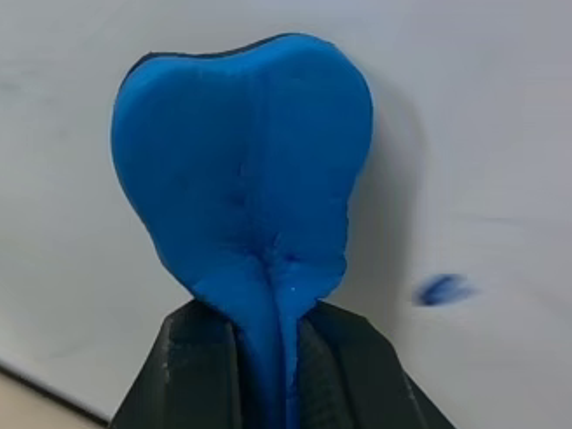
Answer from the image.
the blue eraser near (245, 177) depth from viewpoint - 89 millimeters
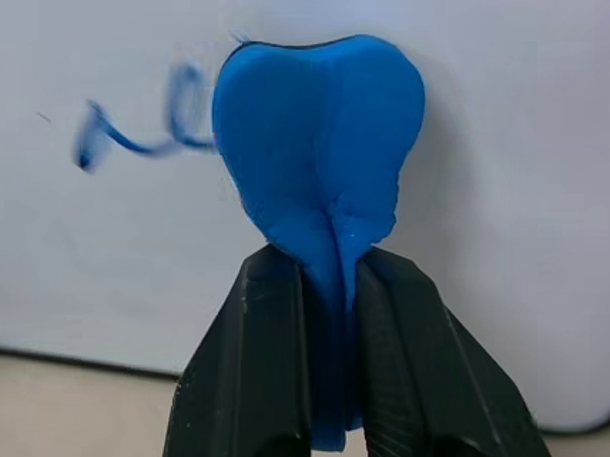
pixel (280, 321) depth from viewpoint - 74 millimeters
